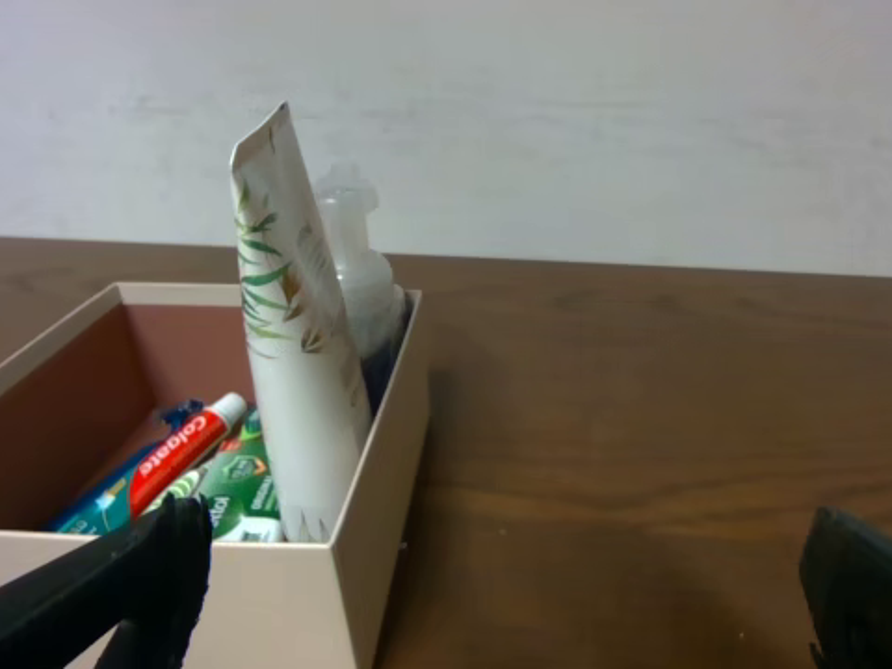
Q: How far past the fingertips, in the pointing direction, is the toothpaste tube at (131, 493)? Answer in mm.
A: Approximately 178 mm
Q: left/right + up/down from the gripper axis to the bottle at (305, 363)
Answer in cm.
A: 6.9 cm to the left, 2.6 cm down
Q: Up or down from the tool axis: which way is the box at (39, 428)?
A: Down
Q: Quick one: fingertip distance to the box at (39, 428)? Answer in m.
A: Approximately 0.320 m
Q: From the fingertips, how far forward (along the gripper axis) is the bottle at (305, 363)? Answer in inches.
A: Approximately 4.5 in
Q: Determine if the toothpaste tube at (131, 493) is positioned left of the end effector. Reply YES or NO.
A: YES
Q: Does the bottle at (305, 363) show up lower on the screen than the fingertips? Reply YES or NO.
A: NO
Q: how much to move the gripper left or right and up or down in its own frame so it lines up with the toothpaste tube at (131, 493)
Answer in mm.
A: 197 mm to the left, 137 mm down
